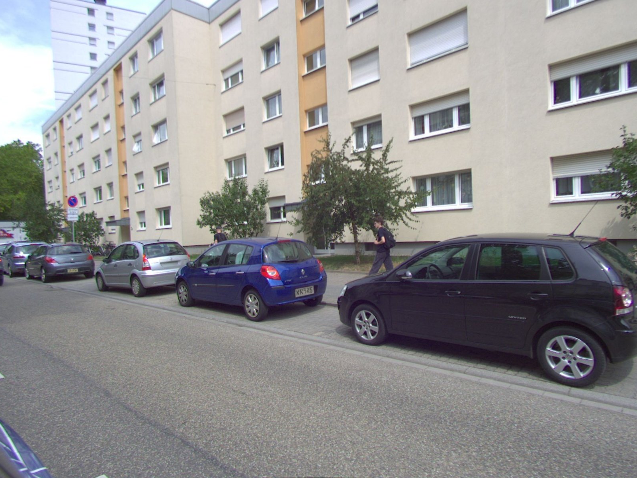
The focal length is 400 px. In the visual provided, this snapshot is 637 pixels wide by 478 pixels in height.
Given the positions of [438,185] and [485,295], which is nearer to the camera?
[485,295]

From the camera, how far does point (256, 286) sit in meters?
7.05

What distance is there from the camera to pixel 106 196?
113 feet

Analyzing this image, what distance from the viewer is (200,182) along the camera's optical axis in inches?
1000

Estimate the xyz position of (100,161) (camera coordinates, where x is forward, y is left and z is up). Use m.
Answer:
(35.03, 19.15, 6.67)

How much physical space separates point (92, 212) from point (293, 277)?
120ft

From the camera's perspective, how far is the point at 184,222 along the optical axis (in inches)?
970

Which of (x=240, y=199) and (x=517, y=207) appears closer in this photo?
(x=517, y=207)

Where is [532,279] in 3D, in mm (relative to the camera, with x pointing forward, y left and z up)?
(4009, -2164, -396)

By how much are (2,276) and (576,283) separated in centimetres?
1661

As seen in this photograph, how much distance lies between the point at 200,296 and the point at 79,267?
33.5 ft

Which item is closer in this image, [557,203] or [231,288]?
[231,288]

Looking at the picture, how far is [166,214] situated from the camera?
27.5 m

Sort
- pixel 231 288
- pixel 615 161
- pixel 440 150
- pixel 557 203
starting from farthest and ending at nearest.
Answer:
pixel 440 150, pixel 557 203, pixel 615 161, pixel 231 288

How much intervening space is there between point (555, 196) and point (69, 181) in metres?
45.8

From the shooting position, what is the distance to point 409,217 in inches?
546

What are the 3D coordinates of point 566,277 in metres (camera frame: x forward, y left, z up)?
(3.82, -2.39, -0.36)

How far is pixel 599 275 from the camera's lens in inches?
148

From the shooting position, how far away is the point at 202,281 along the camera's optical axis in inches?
326

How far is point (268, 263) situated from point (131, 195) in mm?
26789

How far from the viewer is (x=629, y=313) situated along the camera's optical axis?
145 inches

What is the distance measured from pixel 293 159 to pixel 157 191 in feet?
37.4

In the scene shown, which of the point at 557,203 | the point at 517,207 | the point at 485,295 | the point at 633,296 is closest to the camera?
the point at 633,296
